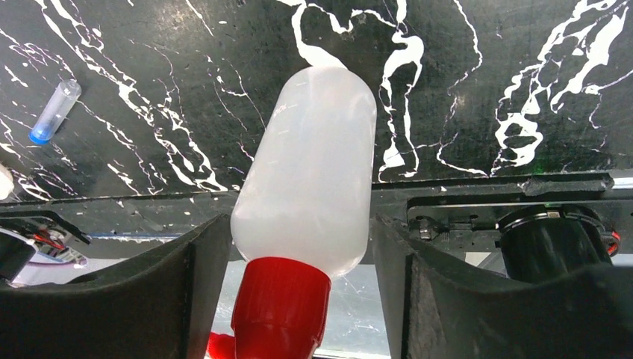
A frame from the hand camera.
Query: From where this photo was taken, how far away is the spot at (125, 131)? No need to be exact. Reply in plain English.
Result: 25 centimetres, roughly.
Query: Not the pixel distance, the real one: how far is the spot at (166, 283) from the spot at (152, 111)? No need to be exact. Reply in plain English.
Result: I'd say 18 centimetres.
Query: Determine the additional camera distance of the spot at (371, 285) over the spot at (270, 230). No need to be exact. Reply in plain English.
Result: Roughly 28 centimetres farther from the camera.
Query: Which is nearest the camera out of the spot at (152, 111) and the spot at (166, 283)? Reply in plain English.
Result: the spot at (166, 283)
Query: Estimate the distance between the camera and the spot at (232, 43). No need to be exact. Reply in plain English.
Result: That's 18 centimetres.
